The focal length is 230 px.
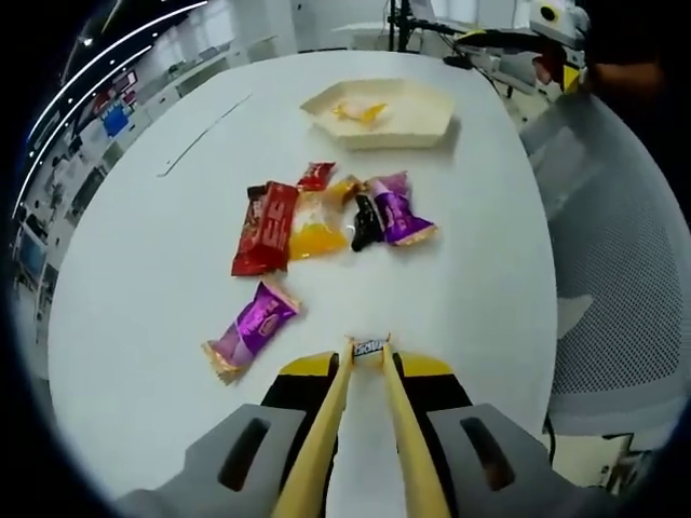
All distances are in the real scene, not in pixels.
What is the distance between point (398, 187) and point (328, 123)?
0.17 meters

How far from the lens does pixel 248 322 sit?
14.2 centimetres

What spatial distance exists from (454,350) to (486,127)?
0.33 metres

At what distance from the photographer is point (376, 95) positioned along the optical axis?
1.037 ft

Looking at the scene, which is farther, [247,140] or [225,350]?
[247,140]

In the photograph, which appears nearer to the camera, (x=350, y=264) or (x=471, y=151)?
(x=350, y=264)

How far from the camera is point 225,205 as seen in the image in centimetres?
21.9

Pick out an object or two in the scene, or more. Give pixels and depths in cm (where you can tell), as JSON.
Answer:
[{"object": "red bar", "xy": [266, 227], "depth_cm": 17.2}, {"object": "small wrapped candy", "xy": [369, 346], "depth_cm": 13.7}, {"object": "white table", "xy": [140, 270]}, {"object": "grey mesh chair", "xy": [615, 248]}, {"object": "purple candy", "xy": [248, 329], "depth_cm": 14.0}, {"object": "purple pack", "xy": [400, 210], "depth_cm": 17.7}]

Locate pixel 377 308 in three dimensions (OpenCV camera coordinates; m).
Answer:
(0.010, 0.038, 0.164)

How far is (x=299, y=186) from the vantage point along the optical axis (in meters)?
0.21

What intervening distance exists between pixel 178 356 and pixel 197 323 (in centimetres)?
4.1

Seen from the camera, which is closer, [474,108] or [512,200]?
[512,200]

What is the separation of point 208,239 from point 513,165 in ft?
1.24

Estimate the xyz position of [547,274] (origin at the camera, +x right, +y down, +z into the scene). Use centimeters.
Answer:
(18.1, 1.8, 16.9)

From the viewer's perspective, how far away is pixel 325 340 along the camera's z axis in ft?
0.50

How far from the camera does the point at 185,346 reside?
0.15 m

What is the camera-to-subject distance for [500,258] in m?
0.18

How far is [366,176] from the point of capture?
0.747 ft
